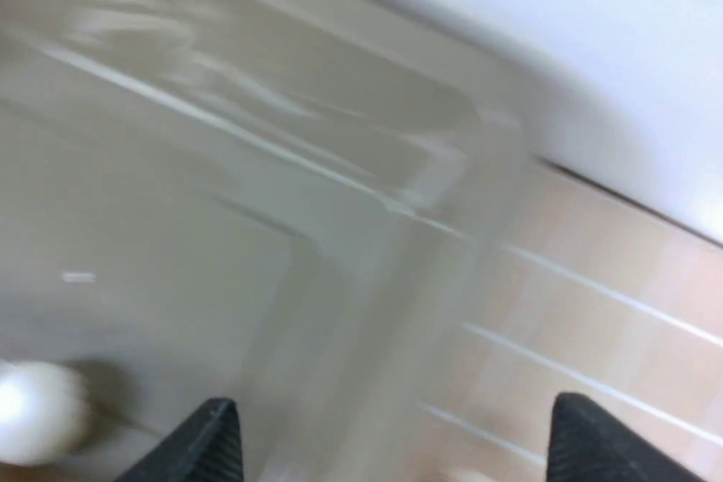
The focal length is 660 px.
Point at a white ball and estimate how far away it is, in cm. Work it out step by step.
Position in the image: (27, 425)
Edges: (26, 362), (26, 465)
Apparent span = 465 - 362 = 103 px
Physical span ≈ 4.0 cm
Depth = focal length · physical span / apparent span = 660 · 4.0 / 103 = 25.6 cm
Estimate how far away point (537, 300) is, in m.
0.281
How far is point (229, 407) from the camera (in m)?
0.110
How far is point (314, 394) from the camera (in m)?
0.275
